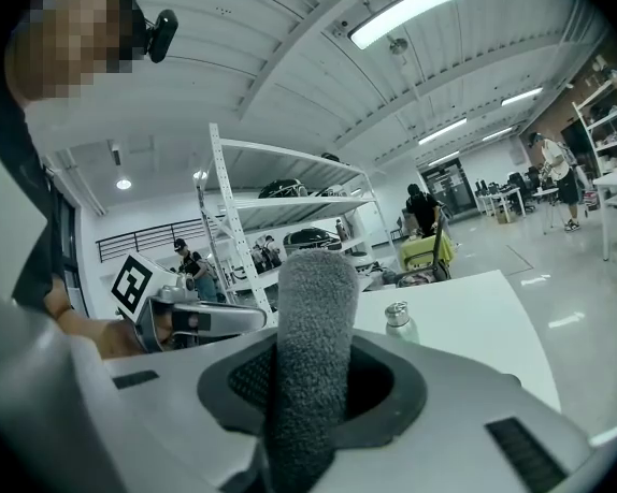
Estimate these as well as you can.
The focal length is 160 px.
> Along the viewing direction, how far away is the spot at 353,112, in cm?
209.5 centimeters
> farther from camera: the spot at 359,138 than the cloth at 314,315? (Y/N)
Y
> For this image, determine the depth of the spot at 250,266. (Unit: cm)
75.9 centimeters
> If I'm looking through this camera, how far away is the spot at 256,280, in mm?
756 millimeters
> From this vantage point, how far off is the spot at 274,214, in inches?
49.3 inches
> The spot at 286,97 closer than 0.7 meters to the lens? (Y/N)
N
